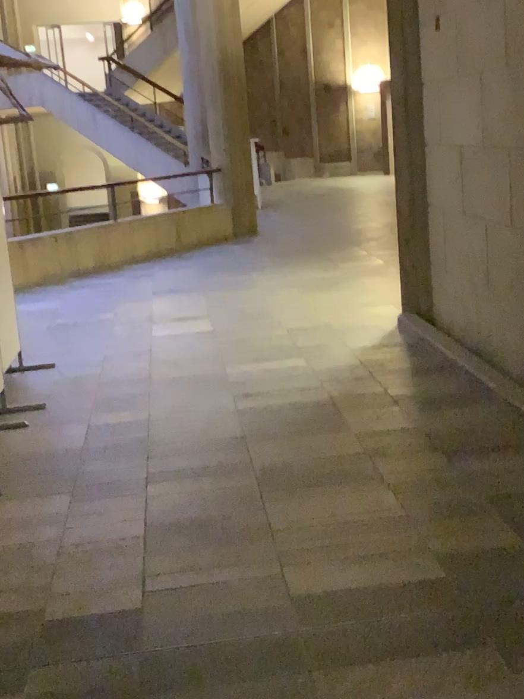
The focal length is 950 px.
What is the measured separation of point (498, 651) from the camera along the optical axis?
2592 millimetres

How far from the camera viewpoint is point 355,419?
15.0ft

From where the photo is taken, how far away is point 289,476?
3937 mm

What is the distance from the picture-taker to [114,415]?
495cm

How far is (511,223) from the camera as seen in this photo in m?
4.66

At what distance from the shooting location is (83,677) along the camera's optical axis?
261 centimetres

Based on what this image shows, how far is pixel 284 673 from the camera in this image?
8.44ft

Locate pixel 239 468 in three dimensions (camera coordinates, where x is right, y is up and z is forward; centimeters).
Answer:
(-9, -50, 408)

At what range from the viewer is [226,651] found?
2695 mm

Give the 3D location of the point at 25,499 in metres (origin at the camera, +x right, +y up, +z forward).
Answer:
(-0.96, -0.61, 3.92)

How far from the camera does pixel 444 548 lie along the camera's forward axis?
3192 millimetres
